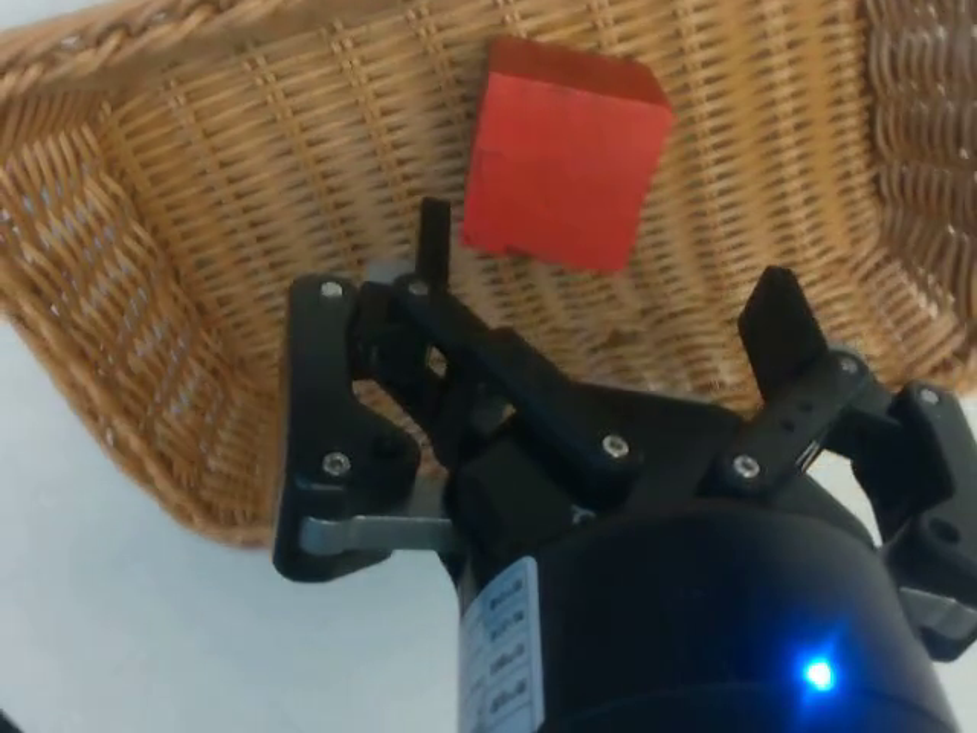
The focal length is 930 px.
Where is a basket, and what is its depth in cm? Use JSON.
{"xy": [124, 277], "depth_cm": 30.1}
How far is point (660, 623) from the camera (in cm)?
10.7
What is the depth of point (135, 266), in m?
0.306
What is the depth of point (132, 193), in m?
0.302
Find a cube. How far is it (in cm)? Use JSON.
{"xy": [562, 153], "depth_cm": 23.2}
